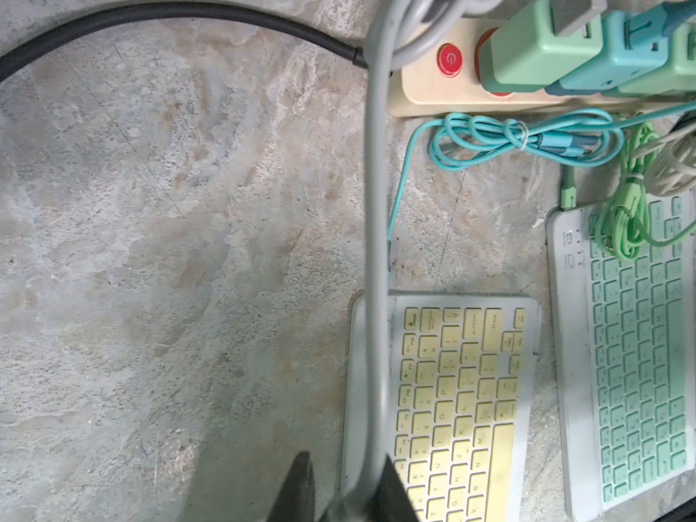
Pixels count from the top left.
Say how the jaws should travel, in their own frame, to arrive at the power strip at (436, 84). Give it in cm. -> right 5.6 cm, up 7.0 cm and forward 17.6 cm
